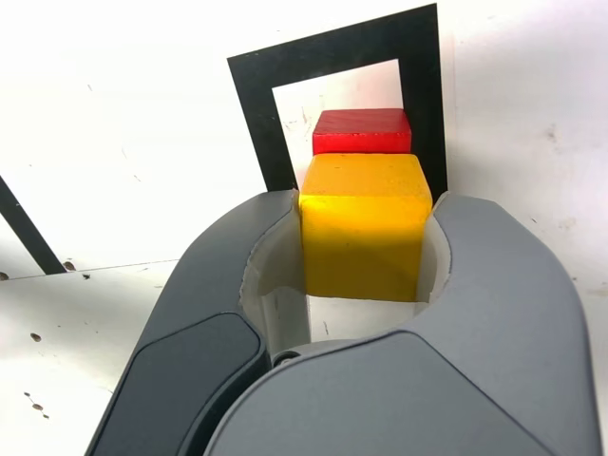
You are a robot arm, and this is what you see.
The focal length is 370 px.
[request] Which is farther away in this picture, point (180, 28) or point (460, 345)?
[reply] point (180, 28)
[request] Say which is nearer to the lens: point (234, 28) or point (28, 265).
[reply] point (234, 28)
[request] How long would a straight line from point (318, 139) to point (234, 28) be in centimetres?
[reply] 7.2
[request] Of the two, point (318, 139) and point (372, 294), which is closest to the camera?
[reply] point (372, 294)
[request] How far is point (156, 357) from me, looking through this camera in centimetres?
[reply] 6.9
[request] How far do you reckon point (156, 357) is from point (372, 294) in centimetres?
[reply] 7.2
